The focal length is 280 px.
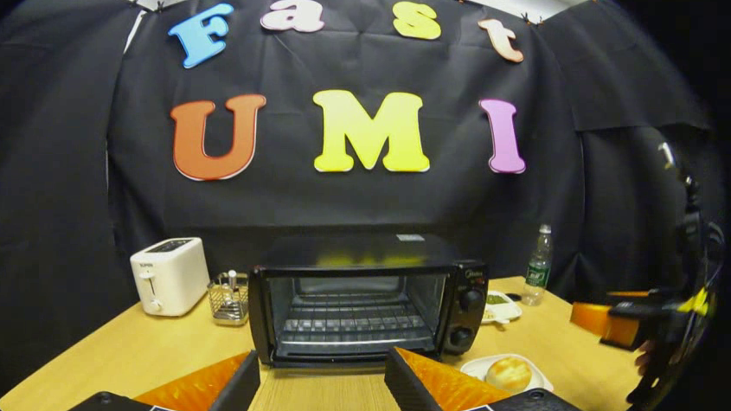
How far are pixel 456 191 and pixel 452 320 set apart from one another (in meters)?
0.525

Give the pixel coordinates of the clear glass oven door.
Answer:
(330,395)

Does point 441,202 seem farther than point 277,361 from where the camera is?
Yes

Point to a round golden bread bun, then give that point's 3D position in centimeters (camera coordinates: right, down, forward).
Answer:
[507, 371], at (21.3, 25.0, 28.4)

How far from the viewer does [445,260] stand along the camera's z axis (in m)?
0.374

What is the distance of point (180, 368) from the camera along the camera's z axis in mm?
290

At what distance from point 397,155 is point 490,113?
0.381m

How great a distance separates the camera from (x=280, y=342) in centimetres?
36.0

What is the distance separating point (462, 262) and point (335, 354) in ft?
0.780

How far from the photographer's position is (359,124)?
79.1 cm

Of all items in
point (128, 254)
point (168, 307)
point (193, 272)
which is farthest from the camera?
point (128, 254)

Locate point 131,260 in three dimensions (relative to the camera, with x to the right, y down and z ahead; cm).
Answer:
(-48.0, 11.5, 41.1)

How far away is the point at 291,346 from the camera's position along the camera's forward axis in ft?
1.172

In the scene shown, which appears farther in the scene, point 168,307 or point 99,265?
point 99,265

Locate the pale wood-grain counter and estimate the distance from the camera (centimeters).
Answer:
(122, 351), 27.9 centimeters

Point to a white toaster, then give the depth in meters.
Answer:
(169, 275), 0.443 meters

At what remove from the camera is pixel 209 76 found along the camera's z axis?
731 mm

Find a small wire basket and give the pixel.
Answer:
(228,298)

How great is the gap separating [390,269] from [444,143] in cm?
60.5

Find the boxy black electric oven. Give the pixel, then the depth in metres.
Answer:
[368, 298], 0.531 metres

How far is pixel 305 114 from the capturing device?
77.0 centimetres

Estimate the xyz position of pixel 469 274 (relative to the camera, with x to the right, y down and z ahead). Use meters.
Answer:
(0.146, 0.103, 0.353)

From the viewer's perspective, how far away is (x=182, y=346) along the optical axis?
352 mm
